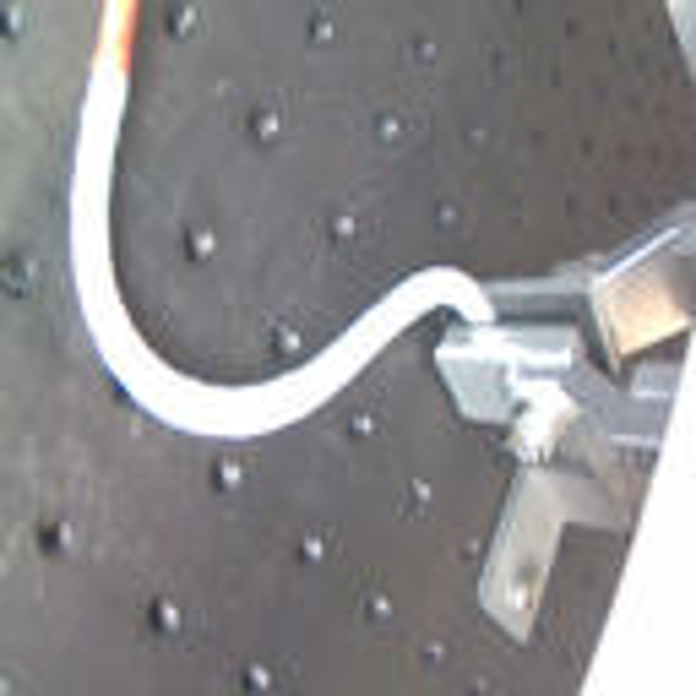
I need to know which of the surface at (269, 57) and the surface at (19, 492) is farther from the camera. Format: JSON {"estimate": "surface at (269, 57)"}
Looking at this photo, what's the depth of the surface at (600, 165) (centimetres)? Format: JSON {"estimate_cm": 20.3}
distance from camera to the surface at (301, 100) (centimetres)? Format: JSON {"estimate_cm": 12.1}
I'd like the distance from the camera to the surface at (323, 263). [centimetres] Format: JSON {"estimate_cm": 12.4}
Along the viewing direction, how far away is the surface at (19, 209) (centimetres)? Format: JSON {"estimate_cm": 8.6}
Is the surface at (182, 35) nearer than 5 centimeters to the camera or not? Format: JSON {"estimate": false}
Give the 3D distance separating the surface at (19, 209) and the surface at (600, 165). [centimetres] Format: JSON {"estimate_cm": 19.7}
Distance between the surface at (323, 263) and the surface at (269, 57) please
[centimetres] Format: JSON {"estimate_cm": 3.6}
